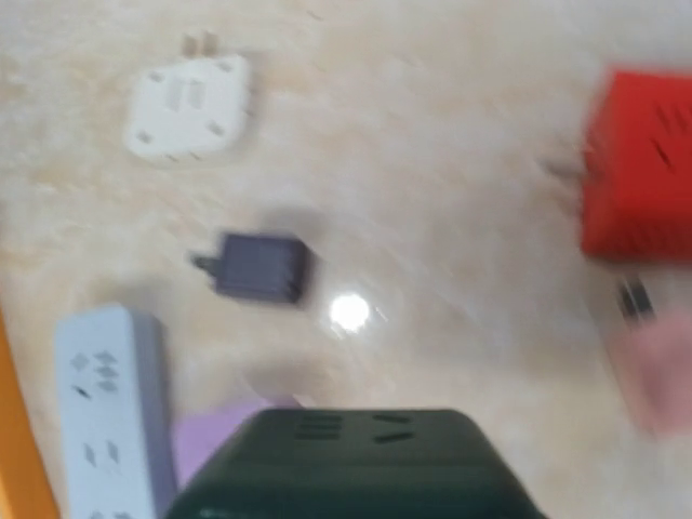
Checking point (518, 452) against point (455, 135), the farther from the camera turns out to be point (455, 135).
Point (327, 489) appears at a camera distance of 3 inches.
Along the camera's viewing axis, point (72, 36) is 13 inches out.
Taking depth into account, point (80, 351) and point (518, 452) are 8 inches apart.
From the lens, point (598, 474) is about 8 inches away.
